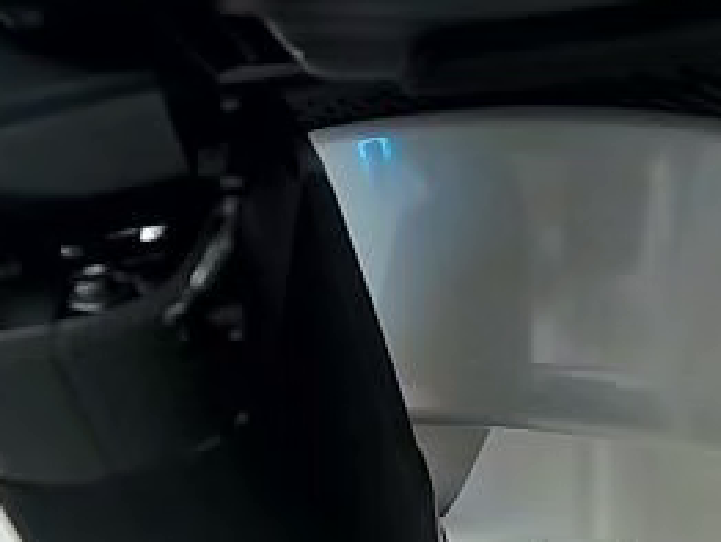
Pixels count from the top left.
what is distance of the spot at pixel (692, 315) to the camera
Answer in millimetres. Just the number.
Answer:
83
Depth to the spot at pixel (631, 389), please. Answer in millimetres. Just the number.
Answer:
84
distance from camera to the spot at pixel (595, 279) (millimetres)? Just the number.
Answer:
85
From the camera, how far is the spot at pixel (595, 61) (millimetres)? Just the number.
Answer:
65
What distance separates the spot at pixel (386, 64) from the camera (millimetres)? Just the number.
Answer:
66
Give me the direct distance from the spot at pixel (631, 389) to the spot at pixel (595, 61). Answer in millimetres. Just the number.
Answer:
36
